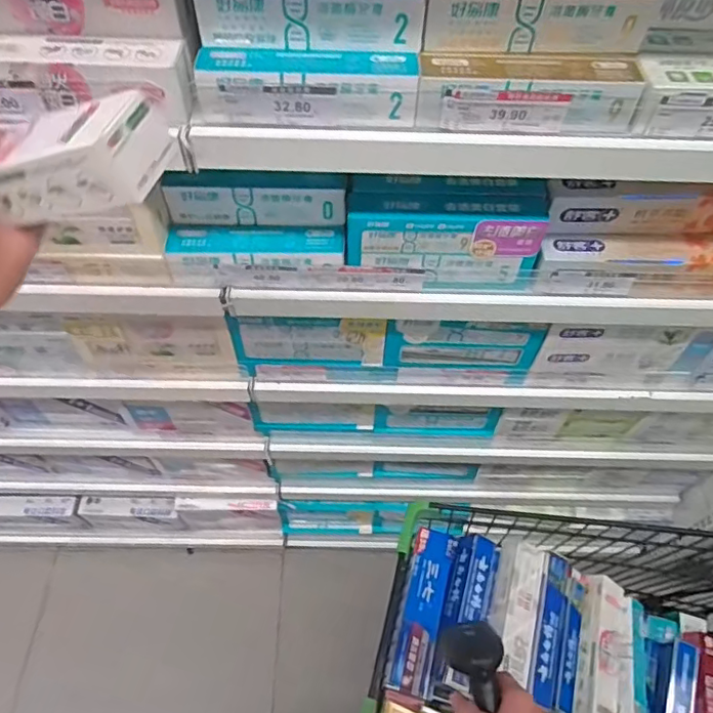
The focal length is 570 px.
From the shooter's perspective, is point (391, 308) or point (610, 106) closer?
point (610, 106)

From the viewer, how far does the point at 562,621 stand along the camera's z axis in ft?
2.723

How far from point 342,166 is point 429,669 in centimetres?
65.7

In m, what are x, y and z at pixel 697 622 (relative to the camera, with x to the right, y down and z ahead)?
(0.617, 0.482, 1.039)

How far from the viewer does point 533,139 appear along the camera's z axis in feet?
1.742

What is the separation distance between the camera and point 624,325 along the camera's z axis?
76.7cm

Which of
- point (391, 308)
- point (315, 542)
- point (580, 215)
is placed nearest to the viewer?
point (580, 215)

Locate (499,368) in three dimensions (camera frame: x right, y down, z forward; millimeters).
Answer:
(213, 18, 855)

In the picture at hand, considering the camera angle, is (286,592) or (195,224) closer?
(195,224)

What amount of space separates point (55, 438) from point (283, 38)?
0.896 m

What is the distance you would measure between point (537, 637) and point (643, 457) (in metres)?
0.463

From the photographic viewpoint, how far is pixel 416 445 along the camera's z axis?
3.598ft

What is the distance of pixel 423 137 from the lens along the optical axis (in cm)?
53.4

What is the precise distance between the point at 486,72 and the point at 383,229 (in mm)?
195

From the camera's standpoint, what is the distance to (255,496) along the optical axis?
1263mm

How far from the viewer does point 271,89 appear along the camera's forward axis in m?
0.492

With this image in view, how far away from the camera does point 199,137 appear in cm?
51.8

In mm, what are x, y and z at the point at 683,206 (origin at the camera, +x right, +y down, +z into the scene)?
(375, -172, 656)

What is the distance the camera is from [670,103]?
0.496 m

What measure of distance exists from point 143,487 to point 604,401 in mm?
961

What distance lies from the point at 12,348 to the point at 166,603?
0.879 meters

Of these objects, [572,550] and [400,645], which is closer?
[400,645]

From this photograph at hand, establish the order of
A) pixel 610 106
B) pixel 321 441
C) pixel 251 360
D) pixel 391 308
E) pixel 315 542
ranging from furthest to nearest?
pixel 315 542 > pixel 321 441 > pixel 251 360 > pixel 391 308 > pixel 610 106
